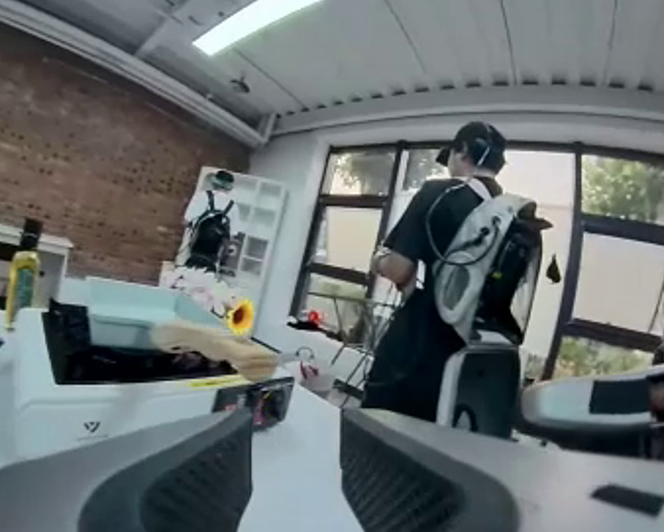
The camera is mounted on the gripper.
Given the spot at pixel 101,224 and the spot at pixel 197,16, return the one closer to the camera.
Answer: the spot at pixel 197,16
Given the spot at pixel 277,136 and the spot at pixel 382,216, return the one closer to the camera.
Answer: the spot at pixel 382,216
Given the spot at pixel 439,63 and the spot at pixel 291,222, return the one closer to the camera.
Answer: the spot at pixel 439,63
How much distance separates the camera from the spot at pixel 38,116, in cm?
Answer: 184 centimeters
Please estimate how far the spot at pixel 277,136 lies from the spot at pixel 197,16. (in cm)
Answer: 196 centimeters
